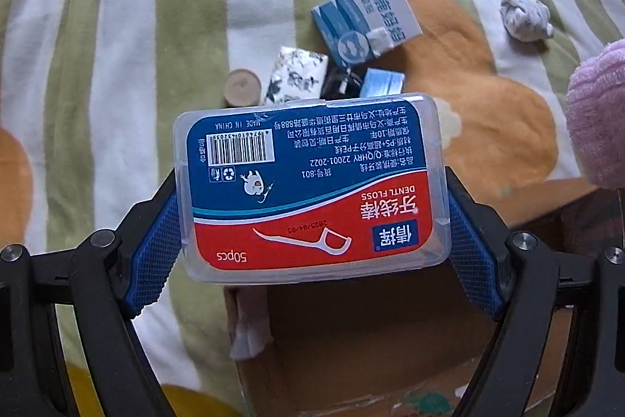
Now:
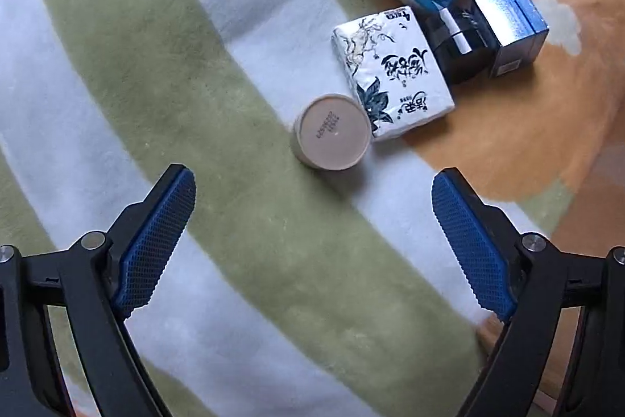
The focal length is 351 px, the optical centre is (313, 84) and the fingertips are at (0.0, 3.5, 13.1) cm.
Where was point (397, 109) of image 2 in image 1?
[280, 98]
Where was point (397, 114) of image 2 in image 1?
[279, 100]
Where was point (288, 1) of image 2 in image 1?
[269, 24]
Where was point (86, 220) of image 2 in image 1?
[118, 63]
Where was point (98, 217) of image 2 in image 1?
[124, 64]
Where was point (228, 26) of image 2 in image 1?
[233, 20]
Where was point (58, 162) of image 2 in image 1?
[122, 33]
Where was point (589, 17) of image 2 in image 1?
[477, 134]
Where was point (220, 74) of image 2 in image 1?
[216, 40]
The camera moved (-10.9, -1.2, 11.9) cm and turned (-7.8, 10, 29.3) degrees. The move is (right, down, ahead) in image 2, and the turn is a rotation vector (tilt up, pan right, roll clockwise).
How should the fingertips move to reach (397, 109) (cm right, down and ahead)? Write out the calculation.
In image 1: (280, 98)
Lens distortion: small
Without the rotation = (280, 98) rotated by (7.8, -10, -29.3) degrees = (219, 82)
Parallax in x = 219 - 397 = -178 px
Pixels from centre = 219 - 313 = -94 px
Depth = (focal length * move right - pixels from centre * move ahead) / parallax = (351 * (-10.9) - (-94) * 11.9) / (-178) = (-3825.9 - (-1118.6)) / (-178) = -2707.3 / (-178) = 15.2 cm
Right of the camera = (x - centre x) * depth / focal length = (397 - 313) * 15.2 / 351 = 3.6 cm
Down from the camera = (y - centre y) * depth / focal length = (109 - 84) * 15.2 / 351 = 1.1 cm
From the fingertips = (right, down, depth) - fingertips = (3.6, 1.1, 15.2) - (0.0, 3.5, 13.1) = (3.6, -2.4, 2.1) cm
If I closed now, would that point be between the fingertips? no
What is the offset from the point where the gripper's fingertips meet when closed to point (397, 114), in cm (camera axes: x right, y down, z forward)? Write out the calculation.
In image 1: (279, 100)
Lens distortion: small
Without the rotation = (279, 100) rotated by (7.8, -10, -29.3) degrees = (219, 85)
Parallax in x = 219 - 397 = -178 px
Pixels from centre = 219 - 313 = -94 px
Depth = (focal length * move right - pixels from centre * move ahead) / parallax = (351 * (-10.9) - (-94) * 11.9) / (-178) = (-3825.9 - (-1118.6)) / (-178) = -2707.3 / (-178) = 15.2 cm
Right of the camera = (x - centre x) * depth / focal length = (397 - 313) * 15.2 / 351 = 3.6 cm
Down from the camera = (y - centre y) * depth / focal length = (114 - 84) * 15.2 / 351 = 1.3 cm
From the fingertips = (right, down, depth) - fingertips = (3.6, 1.3, 15.2) - (0.0, 3.5, 13.1) = (3.6, -2.2, 2.1) cm
If I closed now, would that point be between the fingertips? no
